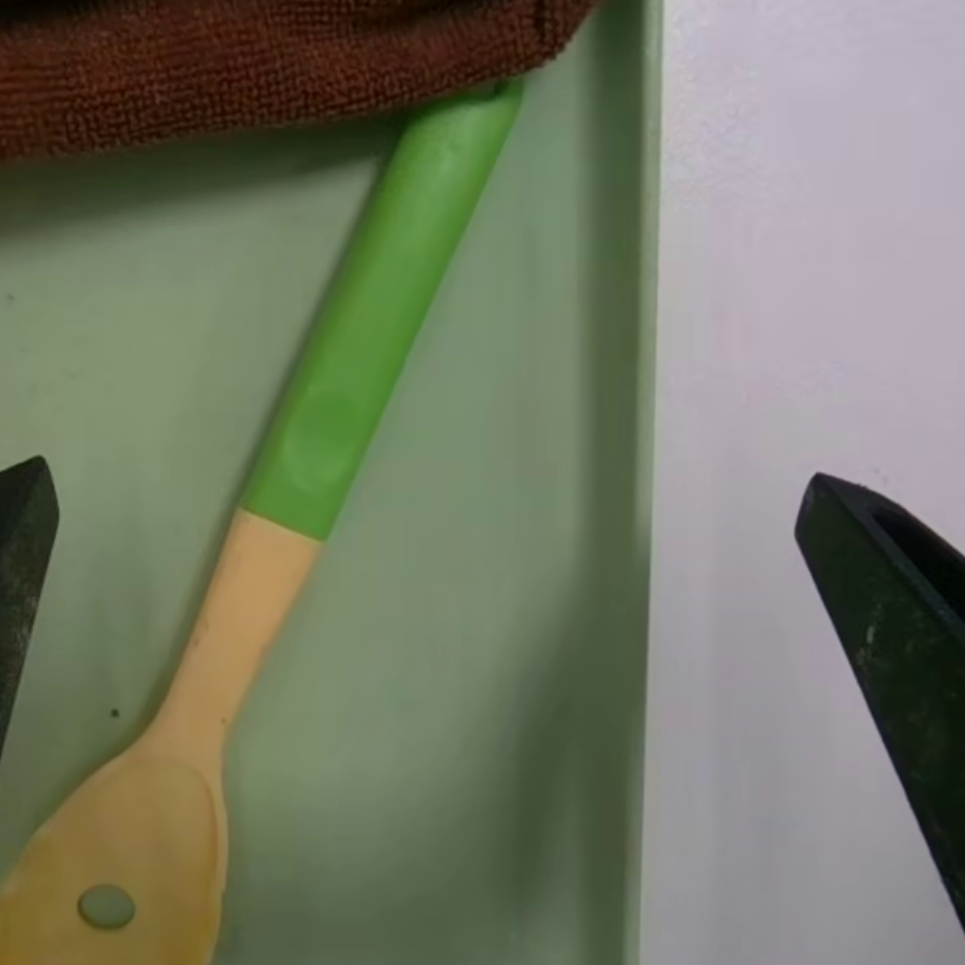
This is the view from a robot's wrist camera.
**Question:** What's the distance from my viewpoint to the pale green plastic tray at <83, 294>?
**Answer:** 15.5 cm

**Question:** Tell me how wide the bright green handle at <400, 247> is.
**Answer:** 1.4 cm

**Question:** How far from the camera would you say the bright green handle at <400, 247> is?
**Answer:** 14.4 cm

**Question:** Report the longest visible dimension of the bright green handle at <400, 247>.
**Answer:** 6.7 cm

